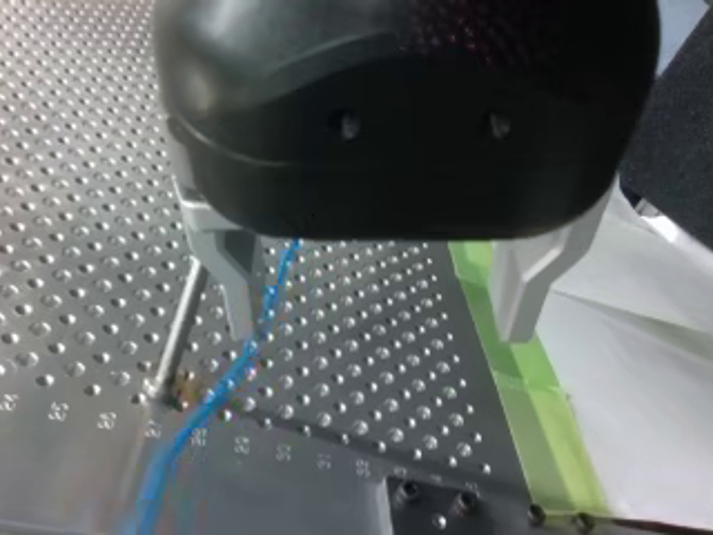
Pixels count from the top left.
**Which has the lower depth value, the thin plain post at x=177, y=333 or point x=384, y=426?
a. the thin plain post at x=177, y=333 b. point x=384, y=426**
a. the thin plain post at x=177, y=333

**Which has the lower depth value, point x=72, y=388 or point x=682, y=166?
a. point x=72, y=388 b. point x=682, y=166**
a. point x=72, y=388

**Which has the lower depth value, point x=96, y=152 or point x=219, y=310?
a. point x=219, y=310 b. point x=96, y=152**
a. point x=219, y=310

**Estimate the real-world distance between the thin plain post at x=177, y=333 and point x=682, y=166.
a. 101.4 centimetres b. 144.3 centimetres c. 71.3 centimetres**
c. 71.3 centimetres

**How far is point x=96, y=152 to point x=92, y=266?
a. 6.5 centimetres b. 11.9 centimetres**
b. 11.9 centimetres

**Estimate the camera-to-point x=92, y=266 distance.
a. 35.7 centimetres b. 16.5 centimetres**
a. 35.7 centimetres

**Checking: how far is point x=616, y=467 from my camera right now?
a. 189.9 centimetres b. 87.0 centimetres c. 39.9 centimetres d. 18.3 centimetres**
c. 39.9 centimetres

